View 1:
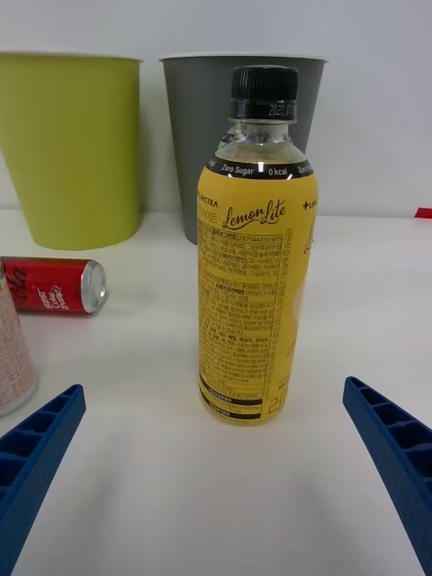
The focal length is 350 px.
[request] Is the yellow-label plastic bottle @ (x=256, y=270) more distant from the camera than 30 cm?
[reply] No.
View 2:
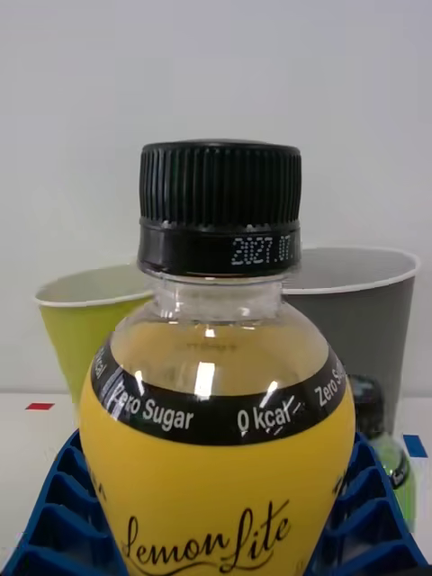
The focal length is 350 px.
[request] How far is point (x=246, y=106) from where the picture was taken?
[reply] 43.0 cm.
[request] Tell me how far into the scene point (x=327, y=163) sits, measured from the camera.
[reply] 43.5 cm.
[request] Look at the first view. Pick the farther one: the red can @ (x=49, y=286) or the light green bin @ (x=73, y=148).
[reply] The light green bin.
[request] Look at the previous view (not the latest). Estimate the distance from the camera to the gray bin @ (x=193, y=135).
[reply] 41.9 cm.
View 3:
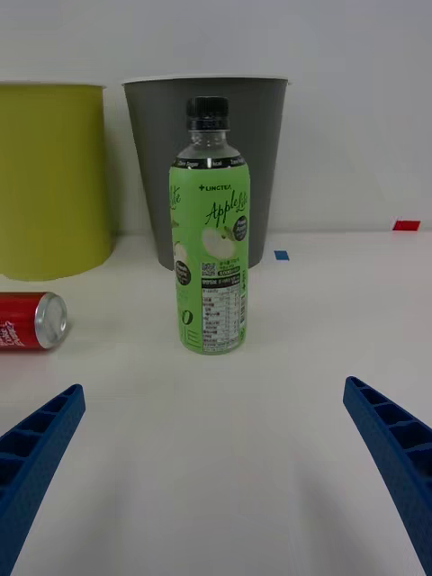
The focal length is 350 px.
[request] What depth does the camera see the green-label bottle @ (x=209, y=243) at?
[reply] 27.2 cm.
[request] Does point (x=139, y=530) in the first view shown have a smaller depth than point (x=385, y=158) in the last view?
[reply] Yes.
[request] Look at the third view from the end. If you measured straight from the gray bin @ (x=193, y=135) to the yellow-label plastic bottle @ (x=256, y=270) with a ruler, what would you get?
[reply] 30.2 cm.
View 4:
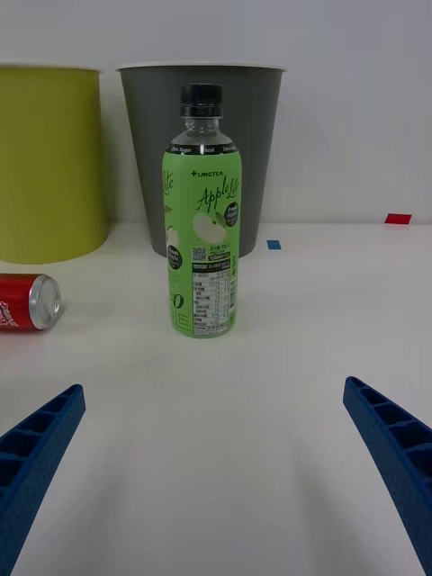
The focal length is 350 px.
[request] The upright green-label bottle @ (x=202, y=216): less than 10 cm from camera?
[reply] No.
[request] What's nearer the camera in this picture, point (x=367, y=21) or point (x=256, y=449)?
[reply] Point (x=256, y=449).
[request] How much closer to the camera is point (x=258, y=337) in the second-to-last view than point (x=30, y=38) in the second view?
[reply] 9.0 cm.
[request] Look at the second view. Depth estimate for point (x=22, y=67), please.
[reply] 45.2 cm.
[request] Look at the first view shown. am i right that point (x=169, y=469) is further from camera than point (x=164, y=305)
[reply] No.
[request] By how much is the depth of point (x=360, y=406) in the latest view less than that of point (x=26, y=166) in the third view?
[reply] 26.9 cm.
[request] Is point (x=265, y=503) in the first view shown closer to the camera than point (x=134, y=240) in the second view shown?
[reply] Yes.
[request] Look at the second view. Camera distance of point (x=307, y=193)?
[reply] 44.9 cm.
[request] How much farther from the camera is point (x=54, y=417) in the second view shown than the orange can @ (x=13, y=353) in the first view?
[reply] 32.0 cm.
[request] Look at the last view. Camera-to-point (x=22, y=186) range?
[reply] 42.2 cm.
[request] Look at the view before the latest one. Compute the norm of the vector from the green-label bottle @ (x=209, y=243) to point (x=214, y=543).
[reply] 19.1 cm.
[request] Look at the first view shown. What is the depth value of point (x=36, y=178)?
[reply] 43.3 cm.
